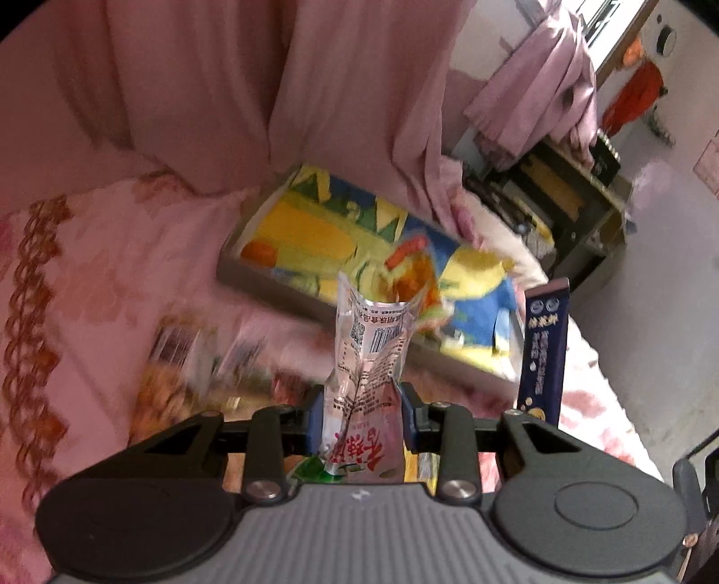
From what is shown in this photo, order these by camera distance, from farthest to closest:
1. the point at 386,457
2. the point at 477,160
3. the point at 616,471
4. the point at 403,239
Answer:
the point at 477,160 → the point at 403,239 → the point at 386,457 → the point at 616,471

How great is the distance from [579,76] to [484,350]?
821mm

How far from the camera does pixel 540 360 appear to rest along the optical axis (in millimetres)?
229

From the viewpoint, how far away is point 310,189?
443mm

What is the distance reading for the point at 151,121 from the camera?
293mm

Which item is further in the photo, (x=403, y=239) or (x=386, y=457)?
(x=403, y=239)

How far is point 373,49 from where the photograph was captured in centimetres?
39.9

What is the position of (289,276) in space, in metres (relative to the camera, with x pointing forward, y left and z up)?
(0.321, 0.071, 0.034)

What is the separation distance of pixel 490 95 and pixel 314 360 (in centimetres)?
75.7

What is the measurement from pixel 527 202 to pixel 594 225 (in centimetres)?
21.6

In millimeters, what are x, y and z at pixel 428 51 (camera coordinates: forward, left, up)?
(377, -100, 386)

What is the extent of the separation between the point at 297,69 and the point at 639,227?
1.936 m

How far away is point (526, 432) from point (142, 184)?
38.9 cm

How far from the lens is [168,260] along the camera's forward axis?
9.80 inches

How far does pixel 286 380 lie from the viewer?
0.211 metres

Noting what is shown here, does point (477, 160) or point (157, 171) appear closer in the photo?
point (157, 171)

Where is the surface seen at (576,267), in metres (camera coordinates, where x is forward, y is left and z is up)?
(1.618, -1.233, 0.251)

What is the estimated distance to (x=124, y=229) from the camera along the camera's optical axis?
24.0 centimetres

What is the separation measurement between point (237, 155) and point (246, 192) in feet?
0.327

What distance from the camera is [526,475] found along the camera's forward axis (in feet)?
0.198

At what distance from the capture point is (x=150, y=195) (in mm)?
282

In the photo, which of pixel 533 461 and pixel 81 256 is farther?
pixel 81 256

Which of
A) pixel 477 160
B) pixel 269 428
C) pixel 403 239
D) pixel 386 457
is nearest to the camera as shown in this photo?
pixel 269 428
